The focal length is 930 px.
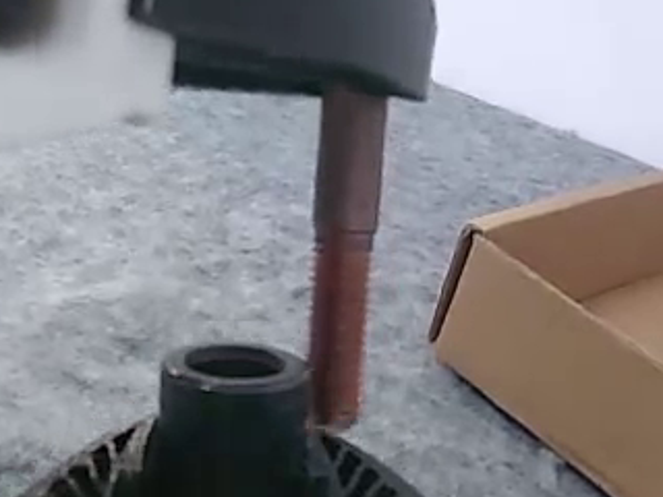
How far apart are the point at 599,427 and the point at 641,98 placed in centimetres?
23.8

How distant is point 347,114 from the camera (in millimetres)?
120

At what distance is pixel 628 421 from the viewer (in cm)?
22.2

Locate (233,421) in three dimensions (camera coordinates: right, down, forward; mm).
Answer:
(-12, 21, 114)

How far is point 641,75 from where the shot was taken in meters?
0.423

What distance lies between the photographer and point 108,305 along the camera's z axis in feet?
0.859

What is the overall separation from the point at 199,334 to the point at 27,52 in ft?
0.640

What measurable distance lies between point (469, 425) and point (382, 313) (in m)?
0.050

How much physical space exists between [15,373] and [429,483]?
0.347 ft

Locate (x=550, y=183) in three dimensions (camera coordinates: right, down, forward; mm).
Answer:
(90, -27, 390)

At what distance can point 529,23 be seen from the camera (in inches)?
17.44

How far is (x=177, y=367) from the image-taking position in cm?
12.0

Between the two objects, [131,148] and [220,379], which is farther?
[131,148]

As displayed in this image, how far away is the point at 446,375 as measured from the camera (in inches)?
10.33

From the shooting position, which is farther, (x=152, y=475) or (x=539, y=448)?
(x=539, y=448)

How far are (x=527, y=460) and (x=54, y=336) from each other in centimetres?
12.7

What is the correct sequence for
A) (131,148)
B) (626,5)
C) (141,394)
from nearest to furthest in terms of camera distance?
(141,394) < (131,148) < (626,5)

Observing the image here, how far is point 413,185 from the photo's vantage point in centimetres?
36.5

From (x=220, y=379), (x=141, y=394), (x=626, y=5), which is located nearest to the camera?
(x=220, y=379)

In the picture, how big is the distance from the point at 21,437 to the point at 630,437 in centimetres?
14.2

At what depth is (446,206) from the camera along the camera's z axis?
0.355m

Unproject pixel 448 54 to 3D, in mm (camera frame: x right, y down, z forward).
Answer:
(58, -97, 470)
